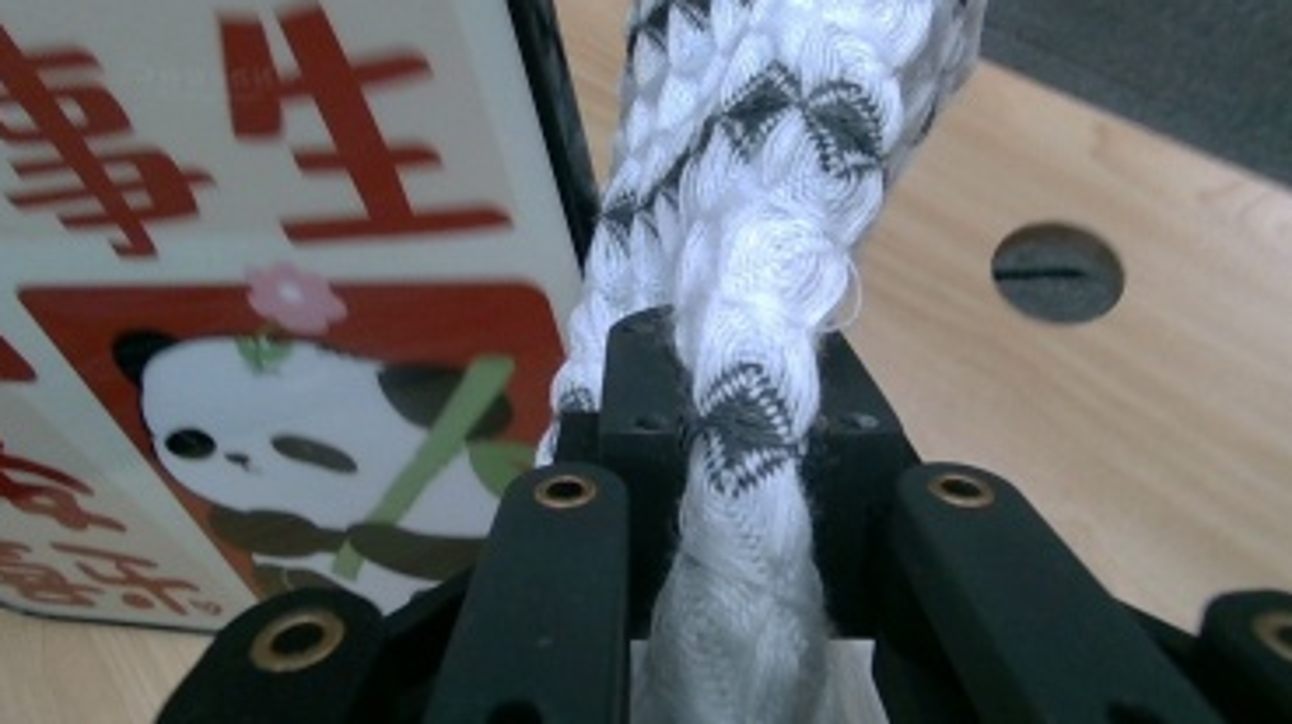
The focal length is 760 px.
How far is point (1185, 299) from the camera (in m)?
0.288
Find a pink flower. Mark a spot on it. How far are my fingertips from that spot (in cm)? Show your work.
Where the fingertips would meet: pixel (715, 391), depth: about 11.2 cm
Pink flower: pixel (295, 299), depth: about 15.8 cm
Forward = object depth - fingertip depth = 15.8 - 11.2 = 4.6 cm
Right of the fingertips: about -8.4 cm
Down from the fingertips: about -1.6 cm
Straight-line distance = sqrt(forward^2 + right^2 + down^2) = sqrt(4.6^2 + (-8.4)^2 + (-1.6)^2) = 9.7 cm
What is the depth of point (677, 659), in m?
0.076
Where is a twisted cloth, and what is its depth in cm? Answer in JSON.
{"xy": [803, 22], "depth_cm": 8.2}
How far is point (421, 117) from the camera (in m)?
0.125
